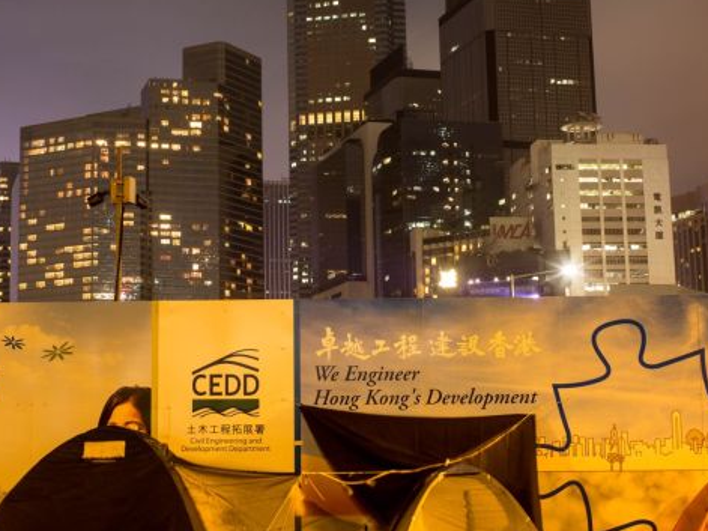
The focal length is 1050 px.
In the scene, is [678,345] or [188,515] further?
[678,345]

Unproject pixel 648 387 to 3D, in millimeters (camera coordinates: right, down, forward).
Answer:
(3363, 1387, 12436)

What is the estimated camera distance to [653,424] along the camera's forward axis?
12.4 metres

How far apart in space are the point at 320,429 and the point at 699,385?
4.40 m

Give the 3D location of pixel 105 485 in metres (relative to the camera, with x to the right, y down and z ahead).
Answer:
(-2.55, 2.25, 10.70)

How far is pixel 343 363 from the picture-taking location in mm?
12297

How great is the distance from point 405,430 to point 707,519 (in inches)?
125

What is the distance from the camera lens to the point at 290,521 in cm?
1181

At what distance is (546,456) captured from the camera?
39.9 feet

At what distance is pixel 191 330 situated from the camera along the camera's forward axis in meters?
12.3

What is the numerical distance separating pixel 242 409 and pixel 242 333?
885 mm

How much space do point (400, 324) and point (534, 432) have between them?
192cm

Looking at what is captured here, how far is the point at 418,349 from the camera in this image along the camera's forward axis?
12.4 metres

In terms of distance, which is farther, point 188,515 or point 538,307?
point 538,307

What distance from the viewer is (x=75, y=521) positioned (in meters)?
10.6

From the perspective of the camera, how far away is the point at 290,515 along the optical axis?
1181 centimetres

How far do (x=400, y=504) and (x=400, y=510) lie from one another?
14cm

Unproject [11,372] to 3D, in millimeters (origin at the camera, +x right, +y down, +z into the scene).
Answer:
(-4067, 1273, 12216)

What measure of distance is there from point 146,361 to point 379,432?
9.37 feet

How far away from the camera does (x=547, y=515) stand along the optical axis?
1205 cm
